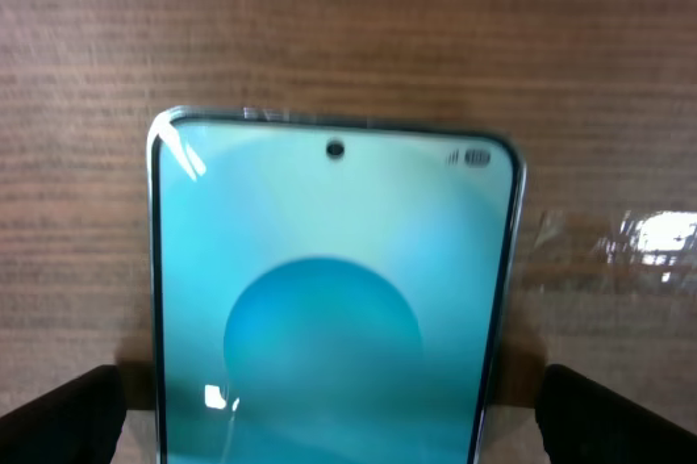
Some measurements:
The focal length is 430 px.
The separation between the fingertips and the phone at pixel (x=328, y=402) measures 0.4 centimeters.
